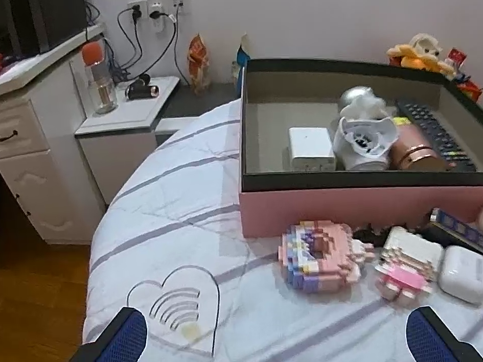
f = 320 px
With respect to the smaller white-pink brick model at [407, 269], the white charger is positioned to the left in the frame.
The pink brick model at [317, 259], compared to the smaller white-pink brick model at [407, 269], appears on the left side in the image.
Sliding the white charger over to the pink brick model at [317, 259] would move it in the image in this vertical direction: down.
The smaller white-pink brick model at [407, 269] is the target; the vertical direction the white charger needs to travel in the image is down.
